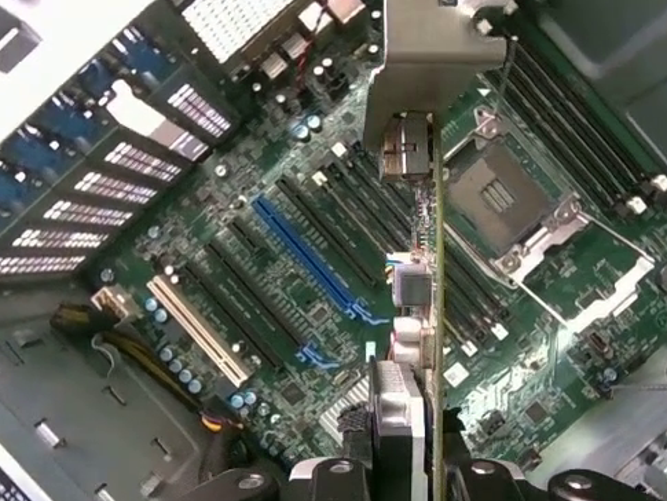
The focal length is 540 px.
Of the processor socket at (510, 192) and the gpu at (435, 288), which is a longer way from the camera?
The processor socket.
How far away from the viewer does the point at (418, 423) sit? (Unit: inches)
Approximately 4.9 inches.
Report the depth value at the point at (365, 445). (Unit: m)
0.127 metres, roughly.
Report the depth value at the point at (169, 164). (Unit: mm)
About 323 millimetres.
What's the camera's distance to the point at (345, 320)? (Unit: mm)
I'd estimate 347 millimetres.
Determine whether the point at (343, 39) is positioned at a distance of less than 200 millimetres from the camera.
no
